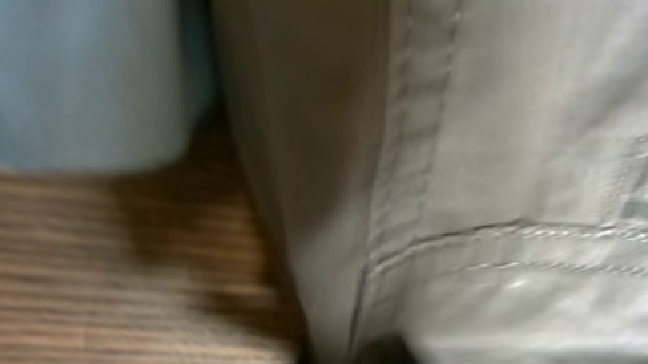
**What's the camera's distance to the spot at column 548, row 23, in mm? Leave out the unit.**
69

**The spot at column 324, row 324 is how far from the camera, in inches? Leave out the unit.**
3.5

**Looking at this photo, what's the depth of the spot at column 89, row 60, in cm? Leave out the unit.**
7.0

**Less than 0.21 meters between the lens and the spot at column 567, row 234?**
Yes

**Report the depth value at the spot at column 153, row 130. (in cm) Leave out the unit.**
7.4

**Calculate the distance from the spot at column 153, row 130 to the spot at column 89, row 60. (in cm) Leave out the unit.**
1.4

